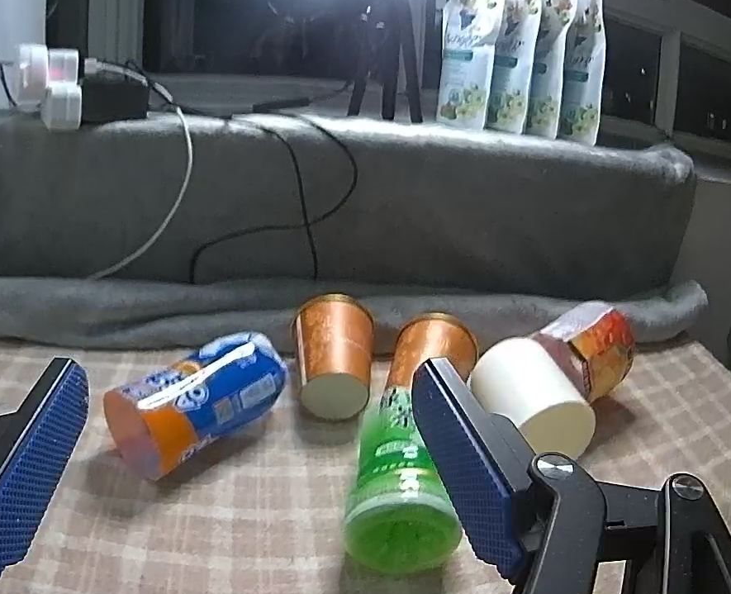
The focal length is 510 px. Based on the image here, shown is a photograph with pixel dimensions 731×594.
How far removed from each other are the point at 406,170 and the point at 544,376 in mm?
231

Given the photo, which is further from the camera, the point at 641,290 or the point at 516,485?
the point at 641,290

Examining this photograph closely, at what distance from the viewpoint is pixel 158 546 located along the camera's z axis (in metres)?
0.255

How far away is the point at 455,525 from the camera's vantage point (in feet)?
0.817

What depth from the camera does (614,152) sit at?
1.778ft

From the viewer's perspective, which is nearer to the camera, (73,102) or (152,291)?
(73,102)

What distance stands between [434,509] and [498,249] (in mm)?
337

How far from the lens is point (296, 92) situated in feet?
3.771

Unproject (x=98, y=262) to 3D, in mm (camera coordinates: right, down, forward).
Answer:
(-258, -30, 447)

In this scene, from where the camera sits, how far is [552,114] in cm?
66.2

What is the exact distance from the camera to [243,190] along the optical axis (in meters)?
0.446

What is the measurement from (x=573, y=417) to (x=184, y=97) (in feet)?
3.524

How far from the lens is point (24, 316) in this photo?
388mm

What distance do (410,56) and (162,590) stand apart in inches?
21.29

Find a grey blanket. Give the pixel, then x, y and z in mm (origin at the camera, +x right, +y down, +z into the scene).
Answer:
(321, 202), at (-40, -87, 465)

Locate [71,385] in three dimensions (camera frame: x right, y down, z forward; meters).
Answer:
(-0.064, 0.022, 0.098)

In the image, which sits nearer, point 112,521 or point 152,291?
point 112,521

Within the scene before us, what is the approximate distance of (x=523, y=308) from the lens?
508mm
